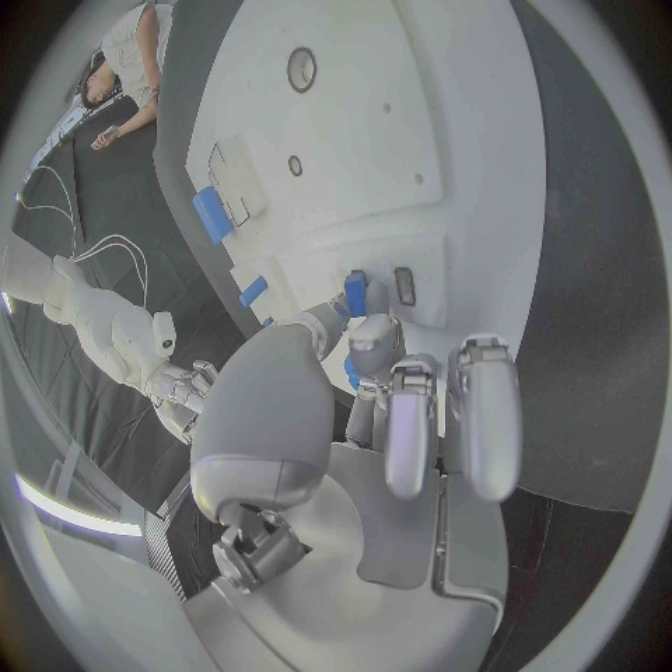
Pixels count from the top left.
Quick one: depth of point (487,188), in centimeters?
Approximately 6.2 cm.
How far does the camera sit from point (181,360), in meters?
Approximately 0.886 m.
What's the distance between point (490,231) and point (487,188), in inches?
Approximately 0.7 in.
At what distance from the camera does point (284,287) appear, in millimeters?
Approximately 228 mm.
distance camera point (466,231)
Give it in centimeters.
Approximately 8.1 cm.
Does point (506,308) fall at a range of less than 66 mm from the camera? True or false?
False.
